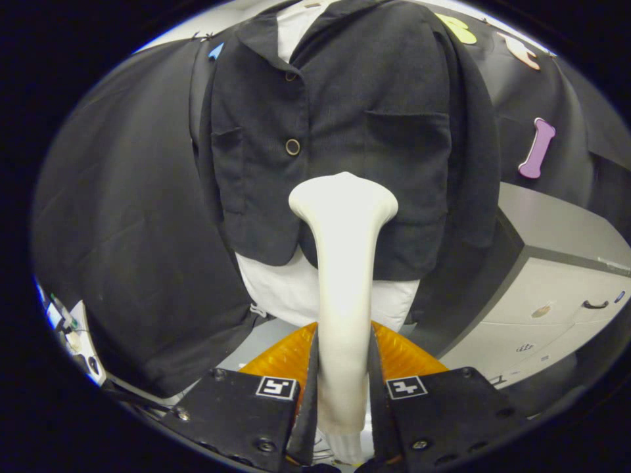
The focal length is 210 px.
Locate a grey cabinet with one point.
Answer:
[551,276]

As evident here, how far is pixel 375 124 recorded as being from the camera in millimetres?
199

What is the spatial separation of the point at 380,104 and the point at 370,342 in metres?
0.260

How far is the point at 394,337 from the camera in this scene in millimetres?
107

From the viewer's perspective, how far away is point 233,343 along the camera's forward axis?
1041mm

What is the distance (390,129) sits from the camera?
0.196 meters

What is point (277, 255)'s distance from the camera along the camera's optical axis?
1.018 ft

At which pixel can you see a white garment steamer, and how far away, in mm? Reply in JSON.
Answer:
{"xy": [343, 276], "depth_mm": 128}

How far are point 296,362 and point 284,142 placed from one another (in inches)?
10.27

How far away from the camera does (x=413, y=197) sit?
0.723 ft

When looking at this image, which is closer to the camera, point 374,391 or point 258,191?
point 374,391

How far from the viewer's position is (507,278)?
0.174 metres

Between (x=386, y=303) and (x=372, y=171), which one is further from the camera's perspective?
(x=386, y=303)

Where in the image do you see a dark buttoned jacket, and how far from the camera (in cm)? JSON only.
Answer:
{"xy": [342, 132], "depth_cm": 21.7}

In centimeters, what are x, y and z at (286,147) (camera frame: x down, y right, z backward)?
(-12.8, -4.1, -24.5)

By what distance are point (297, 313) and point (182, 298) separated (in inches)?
32.43

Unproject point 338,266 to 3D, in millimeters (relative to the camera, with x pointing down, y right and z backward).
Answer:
(22, 14, -132)

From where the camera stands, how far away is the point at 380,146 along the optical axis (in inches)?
8.23

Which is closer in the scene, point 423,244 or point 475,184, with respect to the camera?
point 475,184

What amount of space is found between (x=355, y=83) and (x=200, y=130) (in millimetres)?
293
